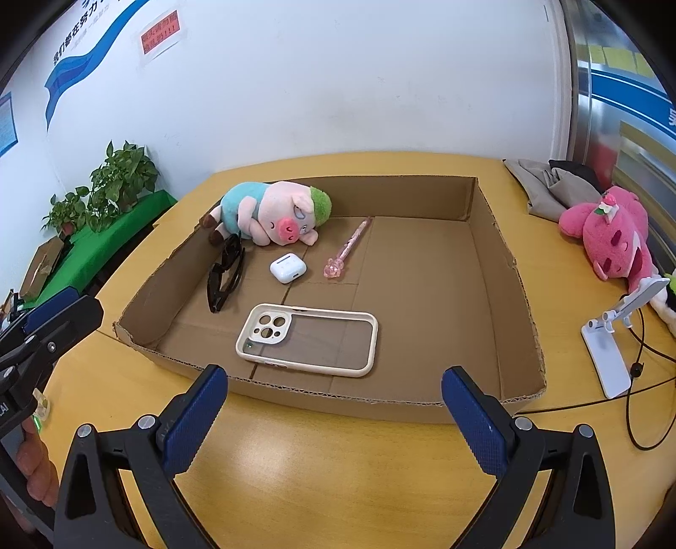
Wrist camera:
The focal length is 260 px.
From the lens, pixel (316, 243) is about 40.0 cm away.
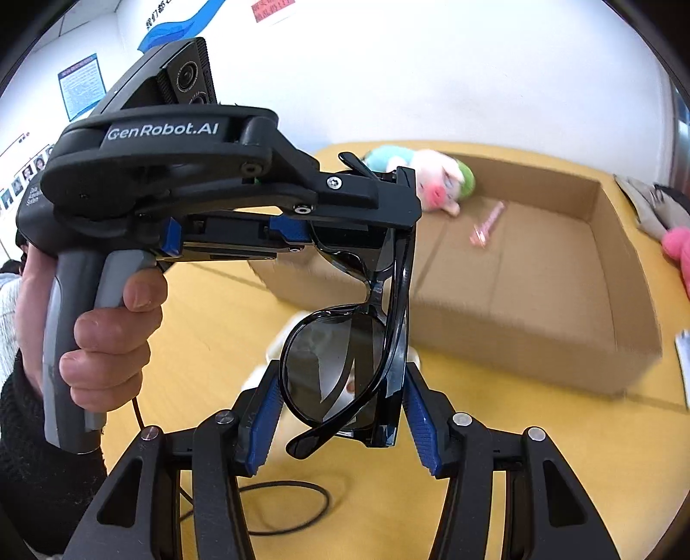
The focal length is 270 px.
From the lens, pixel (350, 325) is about 11.3 cm away.
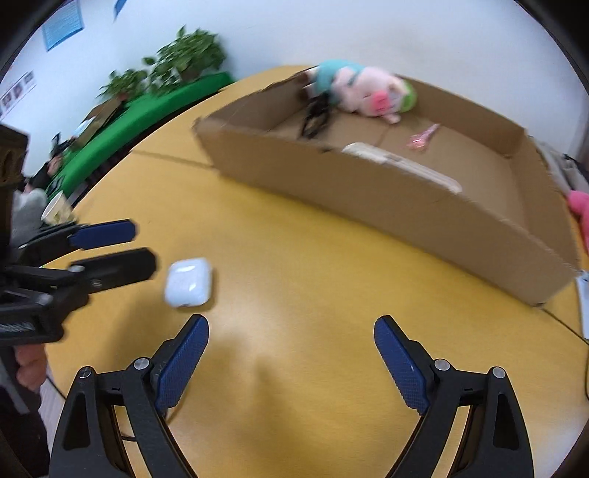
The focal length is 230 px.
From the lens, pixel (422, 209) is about 14.4 cm away.
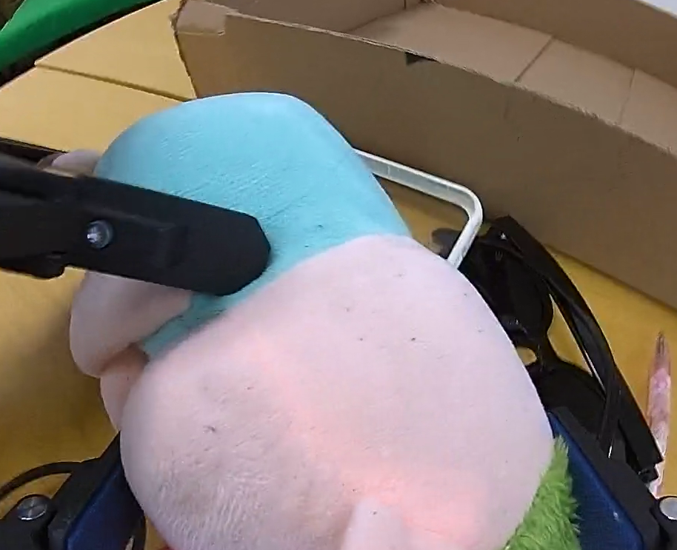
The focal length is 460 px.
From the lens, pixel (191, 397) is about 8.2 cm away.
